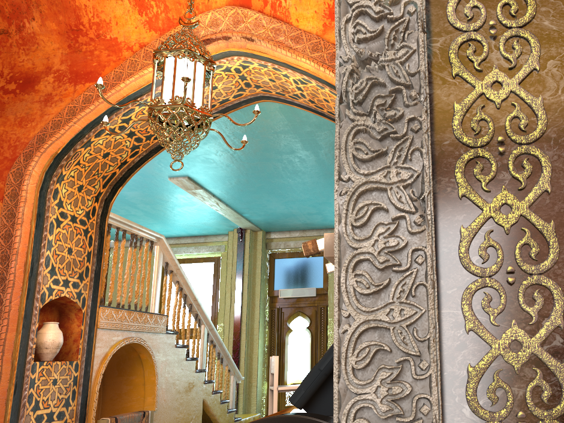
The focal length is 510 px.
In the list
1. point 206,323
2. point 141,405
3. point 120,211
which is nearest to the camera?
point 141,405

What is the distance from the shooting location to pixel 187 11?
4.61 meters

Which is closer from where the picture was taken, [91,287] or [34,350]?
[34,350]

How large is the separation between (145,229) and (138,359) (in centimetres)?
176

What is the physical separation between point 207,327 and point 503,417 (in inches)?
331

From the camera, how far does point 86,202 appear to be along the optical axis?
6348mm

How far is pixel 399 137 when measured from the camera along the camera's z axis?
124 cm

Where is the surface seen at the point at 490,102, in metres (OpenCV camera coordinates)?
(0.54, -0.30, 1.30)

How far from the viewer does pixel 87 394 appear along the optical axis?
6115 mm

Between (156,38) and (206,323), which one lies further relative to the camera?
(206,323)

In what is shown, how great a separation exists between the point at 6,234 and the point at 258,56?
292cm

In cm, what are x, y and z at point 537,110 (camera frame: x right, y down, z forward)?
(66, -27, 125)

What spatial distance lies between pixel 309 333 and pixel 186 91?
9605 mm

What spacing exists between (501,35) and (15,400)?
5326 mm

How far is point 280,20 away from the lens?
5.33 m

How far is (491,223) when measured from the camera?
3.98 feet

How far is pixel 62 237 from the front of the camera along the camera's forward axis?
5.95 meters

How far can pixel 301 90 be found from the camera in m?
5.83

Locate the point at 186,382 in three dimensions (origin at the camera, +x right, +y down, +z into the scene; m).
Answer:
(-1.38, 2.63, 8.22)

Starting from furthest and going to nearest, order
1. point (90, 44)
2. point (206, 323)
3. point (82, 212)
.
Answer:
point (206, 323) → point (82, 212) → point (90, 44)

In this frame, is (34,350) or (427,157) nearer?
(427,157)

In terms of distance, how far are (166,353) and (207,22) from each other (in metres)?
4.58

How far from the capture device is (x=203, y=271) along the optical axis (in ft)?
44.7
